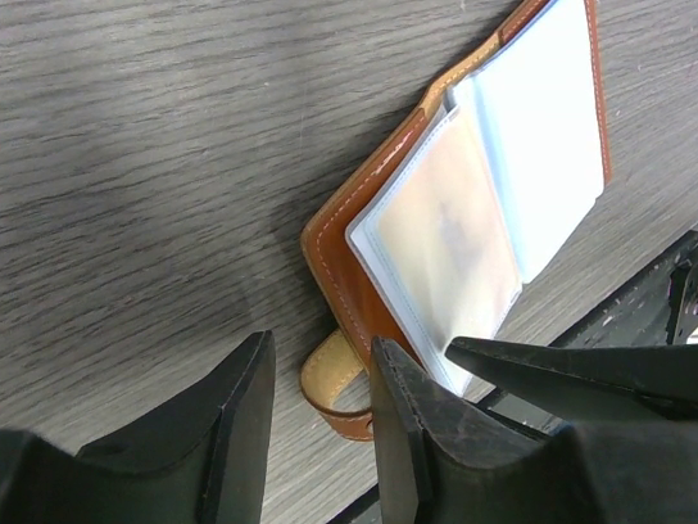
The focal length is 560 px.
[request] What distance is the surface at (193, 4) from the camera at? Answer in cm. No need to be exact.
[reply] 12 cm
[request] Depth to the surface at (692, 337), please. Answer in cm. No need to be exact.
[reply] 44 cm
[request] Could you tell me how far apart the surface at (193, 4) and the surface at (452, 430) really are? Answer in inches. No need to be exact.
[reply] 4 in
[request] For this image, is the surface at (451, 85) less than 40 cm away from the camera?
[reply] yes
